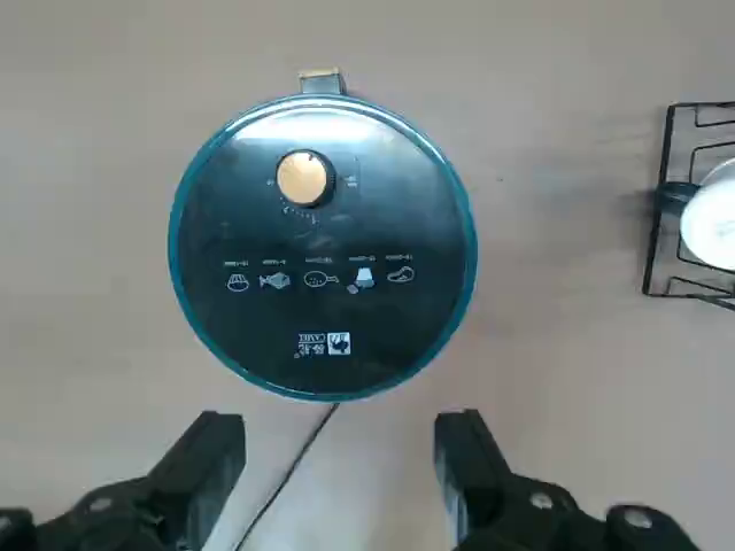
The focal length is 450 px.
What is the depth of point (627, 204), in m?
0.53
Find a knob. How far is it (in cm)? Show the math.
Location: (304, 176)
Endpoints: (276, 179), (334, 179)
Size in the image = 334 − 276 = 58 px
Real size ≈ 3.5 cm
Distance from the camera = focal length × real size ÷ size in the image = 450 × 3.5 ÷ 58 = 27.2 cm
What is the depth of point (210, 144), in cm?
28.7
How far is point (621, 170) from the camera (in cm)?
52.6
